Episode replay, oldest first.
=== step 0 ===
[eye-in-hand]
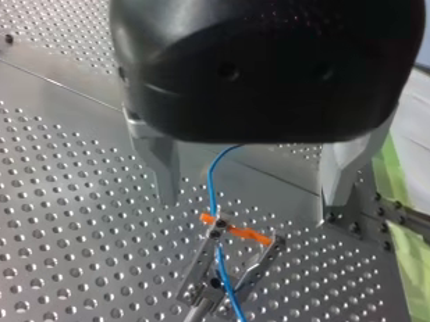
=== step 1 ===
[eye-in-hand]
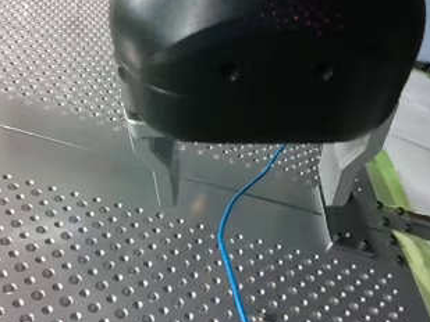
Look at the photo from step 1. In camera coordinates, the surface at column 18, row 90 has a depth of 49.2 centimeters.
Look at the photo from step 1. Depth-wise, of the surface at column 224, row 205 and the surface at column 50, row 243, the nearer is the surface at column 50, row 243.
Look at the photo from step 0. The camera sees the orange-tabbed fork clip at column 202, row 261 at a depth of 19.1 centimeters.
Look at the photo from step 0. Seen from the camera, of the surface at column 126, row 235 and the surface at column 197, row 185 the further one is the surface at column 197, row 185.
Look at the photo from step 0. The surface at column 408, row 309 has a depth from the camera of 41.3 centimeters.
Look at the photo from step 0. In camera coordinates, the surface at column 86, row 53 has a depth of 56.1 centimeters.
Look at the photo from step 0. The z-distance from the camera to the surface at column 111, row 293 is 31.5 centimeters.
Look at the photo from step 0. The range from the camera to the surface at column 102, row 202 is 37.8 centimeters.
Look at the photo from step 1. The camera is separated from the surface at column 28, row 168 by 39.9 centimeters.
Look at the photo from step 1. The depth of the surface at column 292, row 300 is 36.4 centimeters.
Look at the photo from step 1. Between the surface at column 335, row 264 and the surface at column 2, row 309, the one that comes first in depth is the surface at column 2, row 309.
